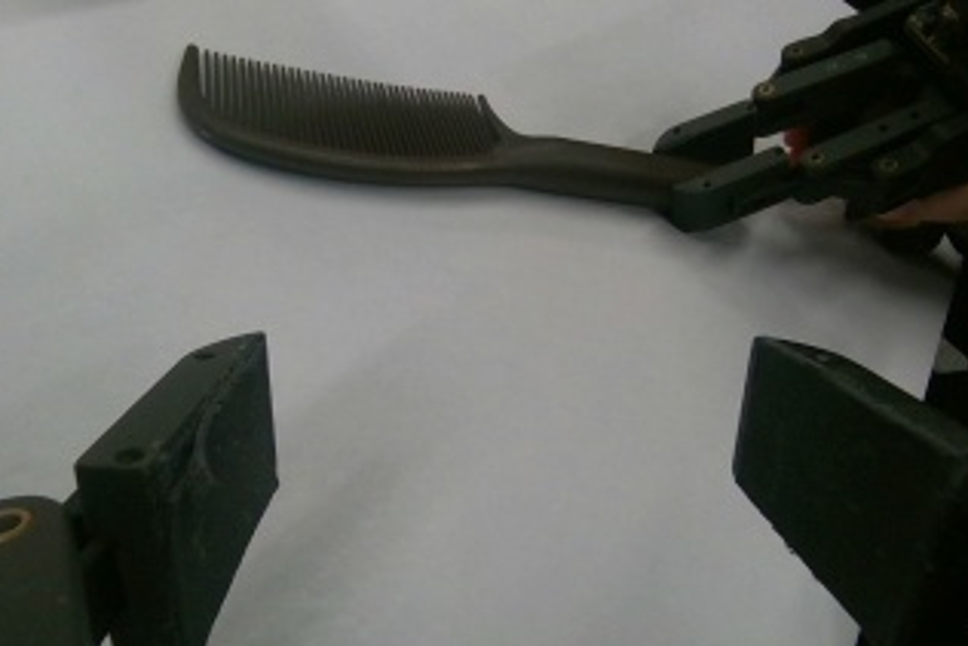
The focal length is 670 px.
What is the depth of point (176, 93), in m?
0.20
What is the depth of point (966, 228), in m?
0.30
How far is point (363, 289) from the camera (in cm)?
18.8
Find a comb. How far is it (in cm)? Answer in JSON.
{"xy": [313, 123], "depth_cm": 20.9}
